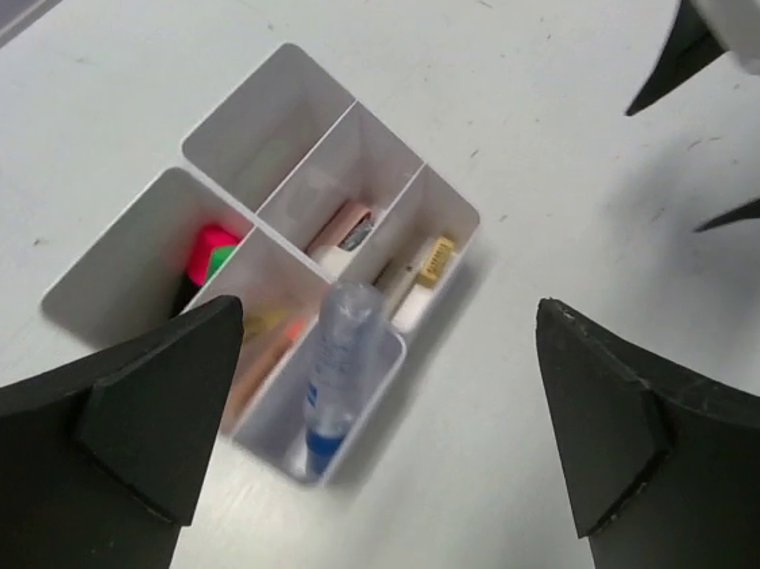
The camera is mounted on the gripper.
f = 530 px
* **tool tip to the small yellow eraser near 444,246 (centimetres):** 22.5
